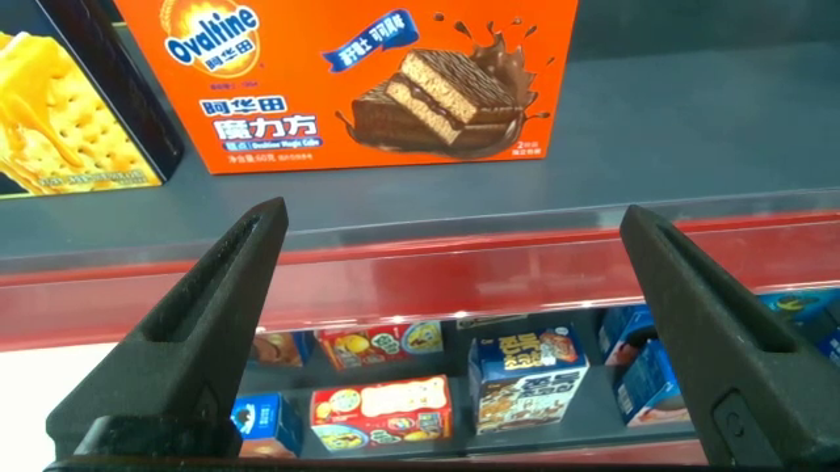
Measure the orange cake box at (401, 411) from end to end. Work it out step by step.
Real span: about 14.0 cm
Endpoints: (310, 422), (451, 405)
Span in pixels = sqrt((451 - 310)^2 + (422 - 405)^2) = 142 px
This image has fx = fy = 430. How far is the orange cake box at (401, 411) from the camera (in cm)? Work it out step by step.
Distance = focal length * real span / span in pixels = 430 * 14.0 / 142 = 42.4 cm
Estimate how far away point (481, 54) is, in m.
0.169
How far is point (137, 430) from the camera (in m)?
0.064
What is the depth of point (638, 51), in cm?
26.0
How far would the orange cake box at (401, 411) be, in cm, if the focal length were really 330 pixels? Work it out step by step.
Distance = focal length * real span / span in pixels = 330 * 14.0 / 142 = 32.5 cm
